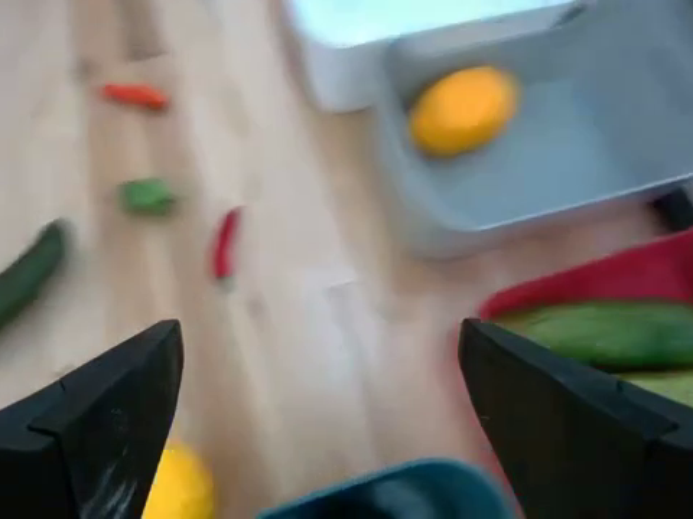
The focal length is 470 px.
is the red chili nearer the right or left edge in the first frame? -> Left.
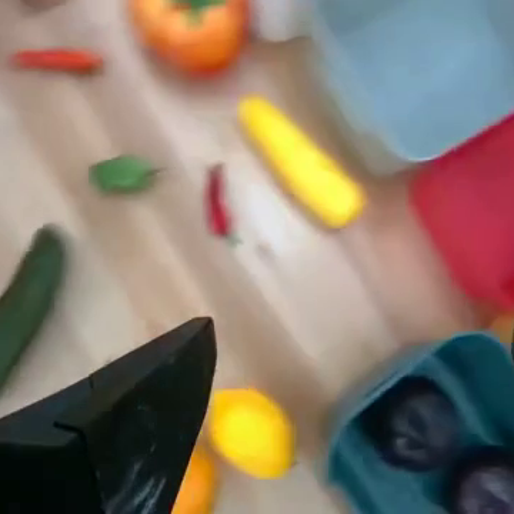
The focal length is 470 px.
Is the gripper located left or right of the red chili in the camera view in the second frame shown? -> Right.
